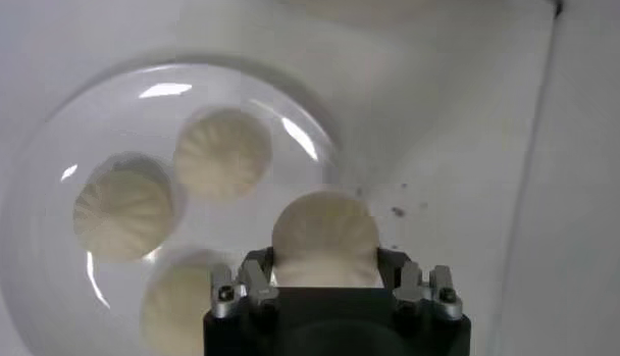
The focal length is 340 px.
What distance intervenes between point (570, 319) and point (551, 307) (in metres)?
0.022

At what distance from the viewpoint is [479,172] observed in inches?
15.87

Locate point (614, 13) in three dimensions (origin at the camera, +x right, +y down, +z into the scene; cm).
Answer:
(32.2, -17.4, 35.7)

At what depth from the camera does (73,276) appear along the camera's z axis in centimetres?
31.0

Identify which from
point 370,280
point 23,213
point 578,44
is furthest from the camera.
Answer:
point 578,44

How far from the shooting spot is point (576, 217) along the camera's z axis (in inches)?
13.01

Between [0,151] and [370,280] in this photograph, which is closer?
[370,280]

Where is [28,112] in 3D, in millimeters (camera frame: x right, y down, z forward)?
(-261, -60, 311)

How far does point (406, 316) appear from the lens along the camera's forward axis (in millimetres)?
147

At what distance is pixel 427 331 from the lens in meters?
0.138

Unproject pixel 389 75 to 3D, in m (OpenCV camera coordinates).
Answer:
(0.090, -0.116, 0.384)

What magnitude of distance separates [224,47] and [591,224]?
0.397 metres

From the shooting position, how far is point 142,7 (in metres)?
0.334

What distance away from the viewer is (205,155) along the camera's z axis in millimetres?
335

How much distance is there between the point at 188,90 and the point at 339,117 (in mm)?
157

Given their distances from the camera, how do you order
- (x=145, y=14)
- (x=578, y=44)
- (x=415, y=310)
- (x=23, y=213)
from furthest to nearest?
(x=578, y=44)
(x=145, y=14)
(x=23, y=213)
(x=415, y=310)

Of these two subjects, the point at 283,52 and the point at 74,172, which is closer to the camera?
the point at 74,172

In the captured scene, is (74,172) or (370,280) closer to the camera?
(370,280)

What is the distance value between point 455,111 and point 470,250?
6.50 inches

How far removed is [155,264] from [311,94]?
23.4 centimetres

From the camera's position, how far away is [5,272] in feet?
0.966

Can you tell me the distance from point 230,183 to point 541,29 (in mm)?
429

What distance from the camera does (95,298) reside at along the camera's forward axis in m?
0.315
